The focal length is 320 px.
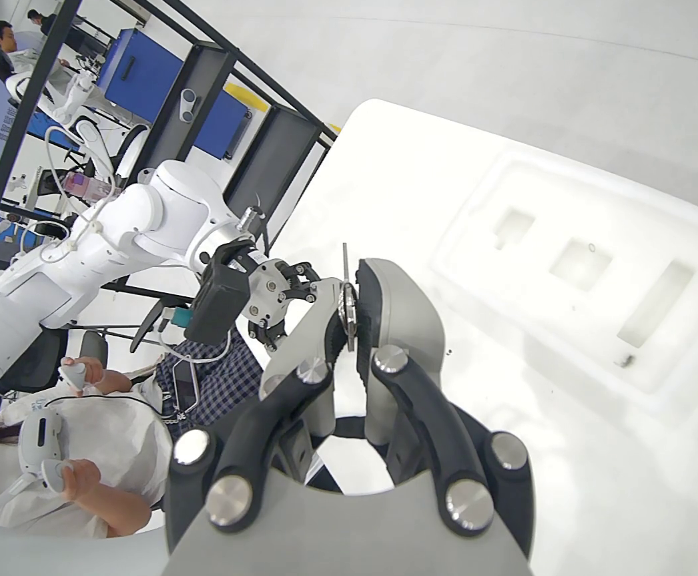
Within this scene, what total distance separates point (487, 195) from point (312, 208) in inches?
16.04

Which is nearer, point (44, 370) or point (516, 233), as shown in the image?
point (516, 233)

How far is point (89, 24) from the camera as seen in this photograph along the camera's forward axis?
2.961 metres

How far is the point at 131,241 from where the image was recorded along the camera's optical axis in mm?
369

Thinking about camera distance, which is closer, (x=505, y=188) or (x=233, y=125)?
(x=505, y=188)

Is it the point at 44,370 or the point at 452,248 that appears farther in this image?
the point at 44,370

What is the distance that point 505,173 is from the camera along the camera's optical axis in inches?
17.03

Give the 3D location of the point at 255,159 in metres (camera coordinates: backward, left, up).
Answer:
(-1.380, 0.404, 0.555)

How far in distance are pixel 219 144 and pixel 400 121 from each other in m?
2.226

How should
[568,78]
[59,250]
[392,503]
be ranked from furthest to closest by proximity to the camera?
[568,78], [59,250], [392,503]

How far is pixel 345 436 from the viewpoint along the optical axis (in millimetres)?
542

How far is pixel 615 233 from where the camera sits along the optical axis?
338 millimetres

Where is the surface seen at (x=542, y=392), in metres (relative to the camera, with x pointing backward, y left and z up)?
(-0.379, -0.240, -0.130)

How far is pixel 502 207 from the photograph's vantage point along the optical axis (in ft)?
1.400

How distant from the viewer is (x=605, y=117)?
896mm

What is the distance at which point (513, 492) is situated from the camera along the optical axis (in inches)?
2.47

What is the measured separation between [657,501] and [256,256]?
1.633 feet

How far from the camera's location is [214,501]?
59 mm

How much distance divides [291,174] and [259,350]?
0.706 metres

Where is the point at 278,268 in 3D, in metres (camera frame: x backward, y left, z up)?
(-0.353, 0.076, 0.021)

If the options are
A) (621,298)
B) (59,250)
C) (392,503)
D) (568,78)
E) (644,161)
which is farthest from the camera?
(568,78)

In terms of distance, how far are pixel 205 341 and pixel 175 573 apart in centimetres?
24.6

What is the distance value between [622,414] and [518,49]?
1.362m
